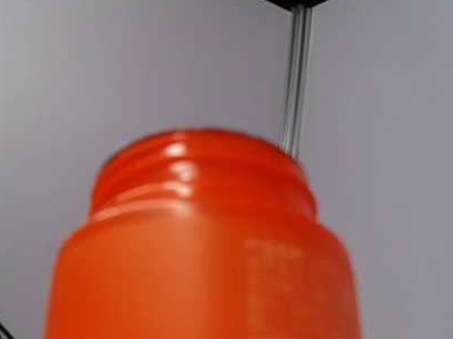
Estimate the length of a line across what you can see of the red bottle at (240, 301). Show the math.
Real span: about 4.5 cm
Opposite edges: (51, 301), (356, 301)
Apparent span = 356 - 51 = 305 px
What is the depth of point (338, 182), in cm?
102.8
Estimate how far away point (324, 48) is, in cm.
111.2
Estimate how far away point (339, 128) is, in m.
1.047
